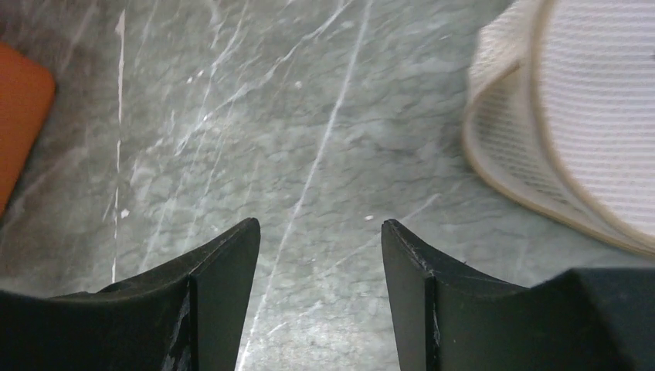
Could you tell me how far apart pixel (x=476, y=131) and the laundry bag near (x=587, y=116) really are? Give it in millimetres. Approximately 56 mm
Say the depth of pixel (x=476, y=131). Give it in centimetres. Approximately 20.9 cm
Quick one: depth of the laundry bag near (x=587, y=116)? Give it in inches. Approximately 7.0 in
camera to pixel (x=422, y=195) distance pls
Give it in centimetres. Approximately 21.5 cm
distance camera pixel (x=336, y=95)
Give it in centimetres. Approximately 23.5 cm
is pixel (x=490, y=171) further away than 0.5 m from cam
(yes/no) No
